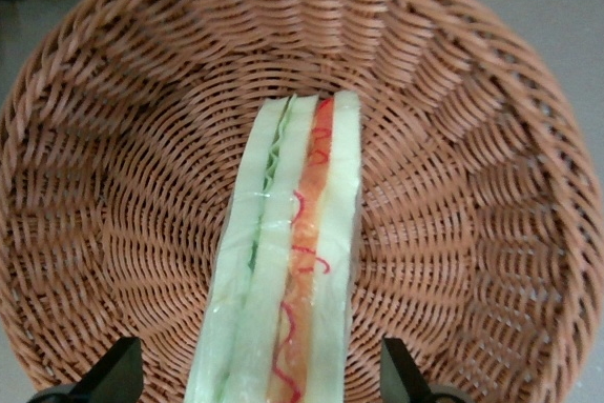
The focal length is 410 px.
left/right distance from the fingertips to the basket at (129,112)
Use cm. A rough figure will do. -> left 8
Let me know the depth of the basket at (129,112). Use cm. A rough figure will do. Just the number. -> 22
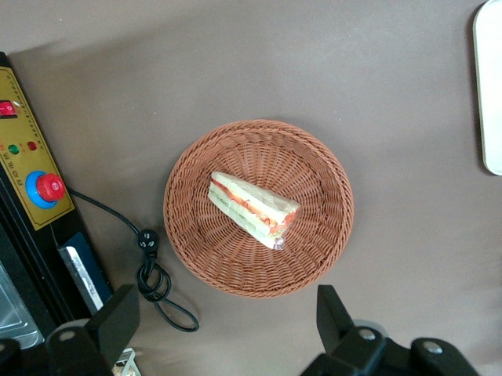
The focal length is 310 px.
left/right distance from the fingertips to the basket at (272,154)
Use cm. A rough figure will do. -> right 4
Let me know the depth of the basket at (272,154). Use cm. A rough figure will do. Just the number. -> 48
